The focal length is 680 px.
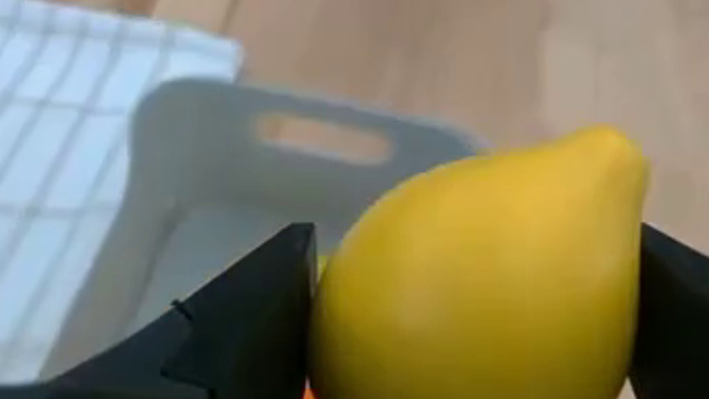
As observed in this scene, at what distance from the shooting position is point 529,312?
0.073m

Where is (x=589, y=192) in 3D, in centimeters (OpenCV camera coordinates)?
(2.8, -0.1, 8.0)

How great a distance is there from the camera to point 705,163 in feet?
1.181

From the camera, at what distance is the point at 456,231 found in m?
0.077

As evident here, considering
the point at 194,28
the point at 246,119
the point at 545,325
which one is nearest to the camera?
the point at 545,325

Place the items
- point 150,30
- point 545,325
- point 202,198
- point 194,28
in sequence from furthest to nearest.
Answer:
point 194,28 > point 150,30 > point 202,198 > point 545,325

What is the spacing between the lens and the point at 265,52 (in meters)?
0.376

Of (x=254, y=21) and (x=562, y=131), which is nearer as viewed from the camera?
(x=562, y=131)

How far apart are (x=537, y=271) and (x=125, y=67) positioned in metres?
0.309

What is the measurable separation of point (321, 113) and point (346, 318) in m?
0.183

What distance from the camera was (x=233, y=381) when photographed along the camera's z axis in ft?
0.220

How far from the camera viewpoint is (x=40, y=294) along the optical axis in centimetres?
27.3

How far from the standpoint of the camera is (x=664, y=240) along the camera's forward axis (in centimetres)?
9.4

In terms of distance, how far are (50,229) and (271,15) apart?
177 millimetres

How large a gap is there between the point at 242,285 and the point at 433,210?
2.4 centimetres

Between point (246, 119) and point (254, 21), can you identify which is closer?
point (246, 119)

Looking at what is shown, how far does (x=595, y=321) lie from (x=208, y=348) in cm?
4.2

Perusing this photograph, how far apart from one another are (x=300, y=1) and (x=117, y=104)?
13.3cm

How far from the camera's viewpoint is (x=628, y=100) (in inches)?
15.02

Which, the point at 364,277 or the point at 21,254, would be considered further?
the point at 21,254

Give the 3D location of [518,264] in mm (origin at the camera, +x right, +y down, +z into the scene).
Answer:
(18, 7, 74)

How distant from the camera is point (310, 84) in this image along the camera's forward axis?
365mm

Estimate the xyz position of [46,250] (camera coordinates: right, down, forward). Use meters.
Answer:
(-0.124, 0.020, 0.284)
